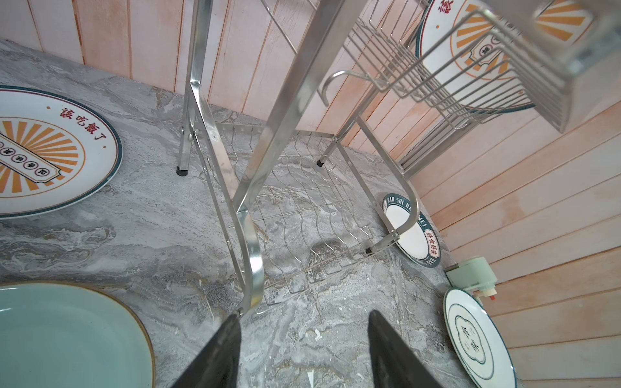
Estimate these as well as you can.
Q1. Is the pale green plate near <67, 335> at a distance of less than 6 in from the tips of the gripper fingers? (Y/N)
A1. N

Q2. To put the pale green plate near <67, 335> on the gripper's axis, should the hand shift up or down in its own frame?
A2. down

